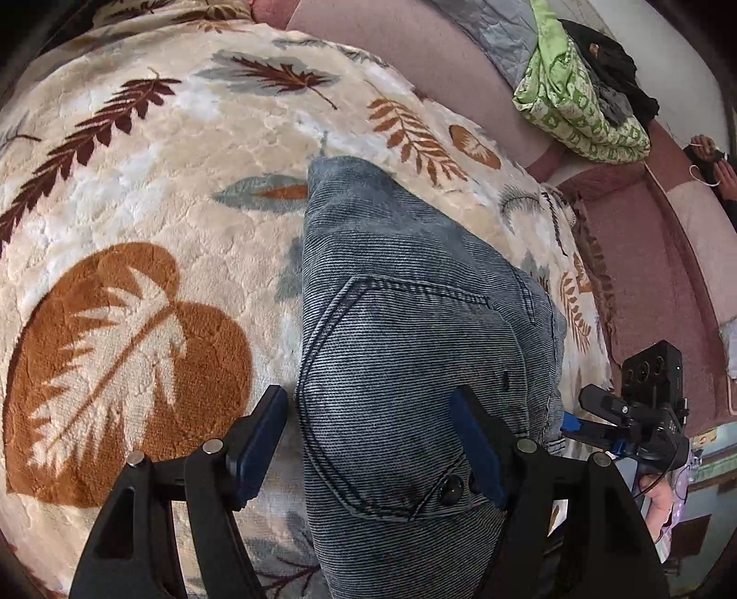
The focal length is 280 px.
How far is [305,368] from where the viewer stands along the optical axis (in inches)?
4.35

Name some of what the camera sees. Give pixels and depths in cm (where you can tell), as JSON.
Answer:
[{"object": "grey-blue denim pants", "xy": [405, 332], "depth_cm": 11.7}, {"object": "pink bolster", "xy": [414, 51]}, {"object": "leaf-print blanket", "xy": [152, 194], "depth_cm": 11.0}]

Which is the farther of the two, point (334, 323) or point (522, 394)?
point (522, 394)

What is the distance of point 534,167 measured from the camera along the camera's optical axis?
545 millimetres

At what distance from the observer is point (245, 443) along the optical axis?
7.4 cm

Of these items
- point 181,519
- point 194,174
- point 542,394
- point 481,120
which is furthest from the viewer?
point 481,120

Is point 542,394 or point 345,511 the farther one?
point 542,394

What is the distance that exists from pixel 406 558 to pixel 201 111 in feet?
0.935

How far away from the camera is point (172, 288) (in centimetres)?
10.6

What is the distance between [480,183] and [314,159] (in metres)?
0.238

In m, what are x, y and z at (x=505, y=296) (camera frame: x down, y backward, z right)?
(-0.013, -0.163, 0.087)

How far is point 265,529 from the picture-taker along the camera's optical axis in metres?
0.091

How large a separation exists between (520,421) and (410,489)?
7.9 centimetres

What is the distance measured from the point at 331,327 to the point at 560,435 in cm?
23.1

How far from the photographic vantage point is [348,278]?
0.119m

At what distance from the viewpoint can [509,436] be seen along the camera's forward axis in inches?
3.02

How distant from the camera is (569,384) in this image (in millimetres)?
284

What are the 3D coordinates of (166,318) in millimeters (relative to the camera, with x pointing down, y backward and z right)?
(0, -101, -88)
